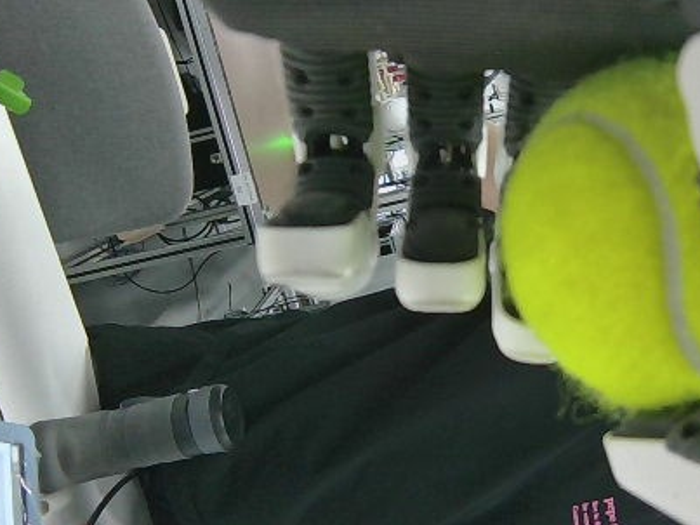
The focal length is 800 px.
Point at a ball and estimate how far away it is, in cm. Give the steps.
Position in the image: (610, 245)
Opposite edges: (570, 90), (652, 409)
Size in the image = sqrt((652 - 570)^2 + (409 - 90)^2) = 329 px
Physical size: about 6.1 cm
Depth = focal length * physical size / size in the image = 800 * 6.1 / 329 = 14.8 cm
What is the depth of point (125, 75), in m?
1.26
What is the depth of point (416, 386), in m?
1.10
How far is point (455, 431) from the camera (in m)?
1.10
